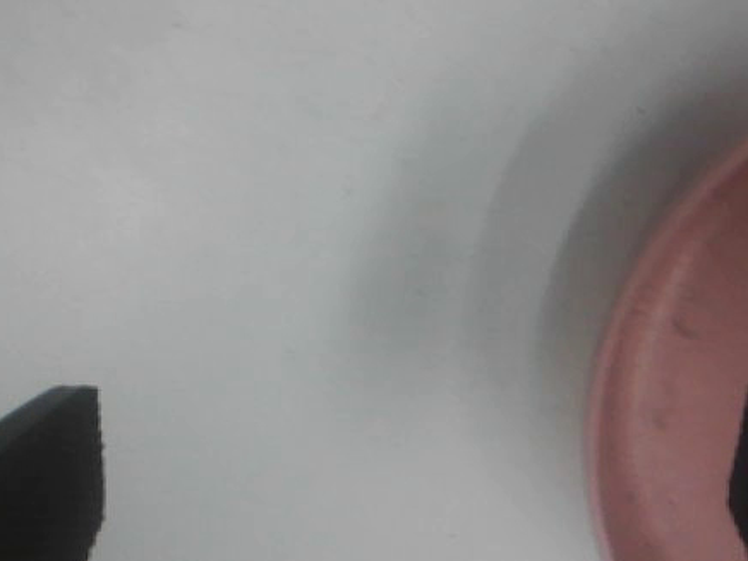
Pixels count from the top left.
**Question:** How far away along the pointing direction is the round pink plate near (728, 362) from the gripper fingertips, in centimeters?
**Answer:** Approximately 9.6 cm.

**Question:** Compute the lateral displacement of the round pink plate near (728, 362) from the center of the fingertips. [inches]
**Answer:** Maybe 3.3 in to the right.

